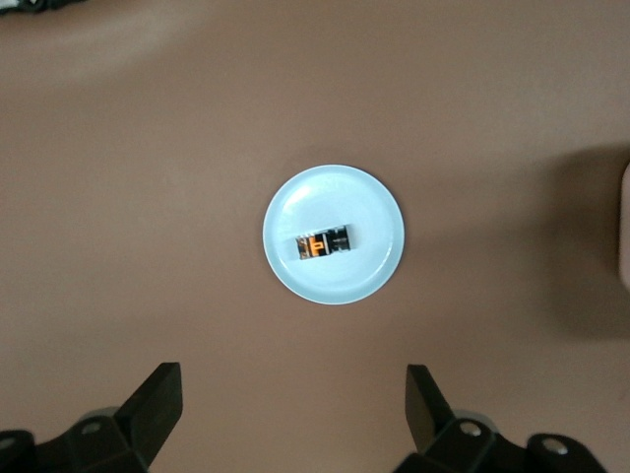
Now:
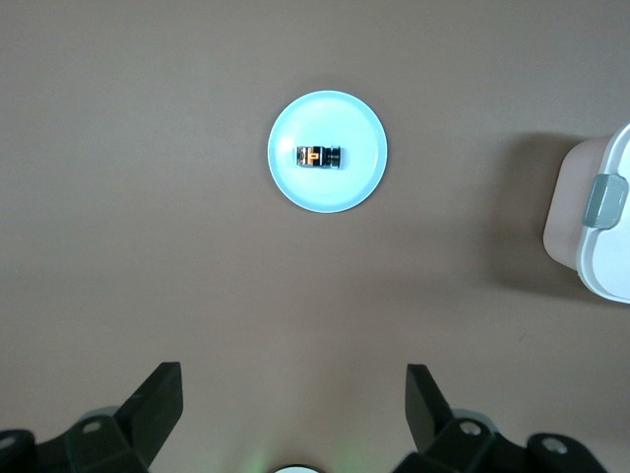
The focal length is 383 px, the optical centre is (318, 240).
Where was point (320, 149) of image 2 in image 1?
[323, 236]
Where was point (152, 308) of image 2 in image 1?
[181, 443]
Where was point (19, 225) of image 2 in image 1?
[24, 382]
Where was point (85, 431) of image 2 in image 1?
on the gripper
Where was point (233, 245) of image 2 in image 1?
[253, 358]
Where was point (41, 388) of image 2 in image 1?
out of view
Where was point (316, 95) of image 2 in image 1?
[304, 174]
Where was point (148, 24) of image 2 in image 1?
[105, 142]
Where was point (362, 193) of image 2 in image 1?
[384, 271]
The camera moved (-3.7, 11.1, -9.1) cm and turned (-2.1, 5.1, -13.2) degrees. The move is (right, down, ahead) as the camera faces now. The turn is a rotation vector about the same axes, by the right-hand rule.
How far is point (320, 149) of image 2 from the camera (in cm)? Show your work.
Match in image 1: (323, 236)
Lens distortion: small
Without the rotation = (323, 236) rotated by (2.1, -5.1, 13.2) degrees = (292, 219)
Disparity in y = 219 - 149 = 70 px
Pixels from centre = 219 - 240 = -21 px
Depth = (focal length * move down - pixels from centre * move ahead) / disparity = (383 * 11.1 - (-21) * (-9.1)) / 70 = (4251.3 - 191.1) / 70 = 4060.2 / 70 = 58.0 cm
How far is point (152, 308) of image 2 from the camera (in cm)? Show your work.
Match in image 1: (181, 443)
Lens distortion: small
Without the rotation = (181, 443) rotated by (2.1, -5.1, 13.2) degrees = (101, 392)
Disparity in y = 392 - 308 = 84 px
Pixels from centre = 392 - 240 = 152 px
Depth = (focal length * move down - pixels from centre * move ahead) / disparity = (383 * 11.1 - 152 * (-9.1)) / 84 = (4251.3 - (-1383.2)) / 84 = 5634.5 / 84 = 67.1 cm
